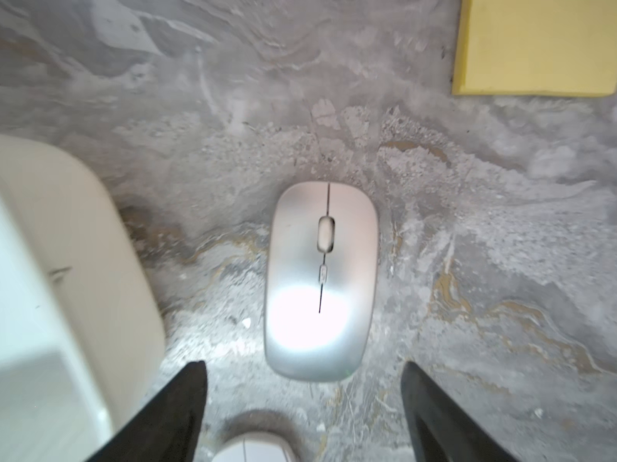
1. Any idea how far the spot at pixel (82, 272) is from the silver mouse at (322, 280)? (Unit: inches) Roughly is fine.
4 inches
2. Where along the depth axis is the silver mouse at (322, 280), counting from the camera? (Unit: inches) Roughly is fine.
It's roughly 5 inches from the lens.
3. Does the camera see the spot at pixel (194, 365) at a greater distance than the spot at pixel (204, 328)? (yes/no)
No
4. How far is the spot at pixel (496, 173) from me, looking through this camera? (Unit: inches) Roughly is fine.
Approximately 6 inches.
